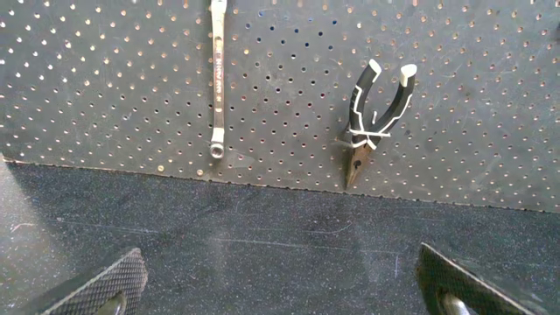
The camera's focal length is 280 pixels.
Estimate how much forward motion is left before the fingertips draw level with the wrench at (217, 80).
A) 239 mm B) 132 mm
A) 239 mm
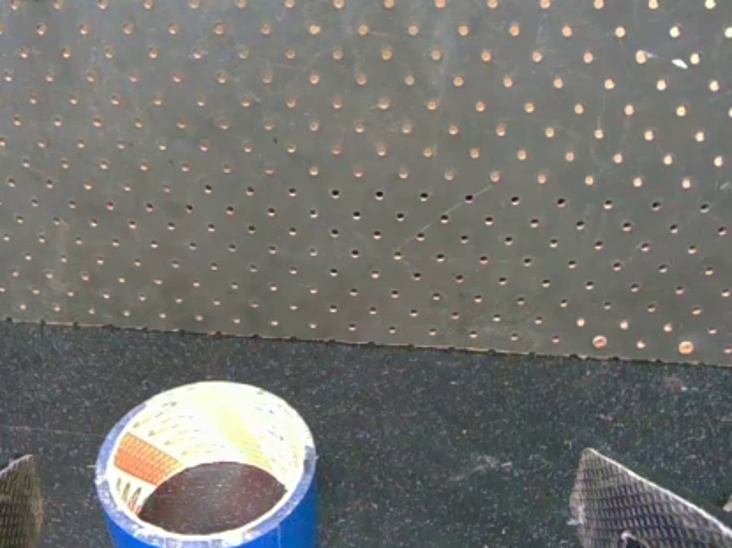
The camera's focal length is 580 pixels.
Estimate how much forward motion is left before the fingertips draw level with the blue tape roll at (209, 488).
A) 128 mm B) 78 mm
A) 128 mm
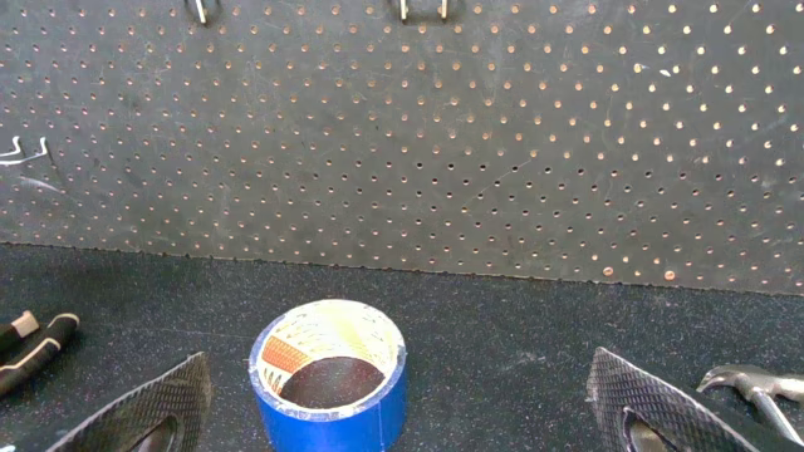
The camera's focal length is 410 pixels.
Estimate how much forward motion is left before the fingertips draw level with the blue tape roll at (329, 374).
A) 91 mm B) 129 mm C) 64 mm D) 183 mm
B) 129 mm
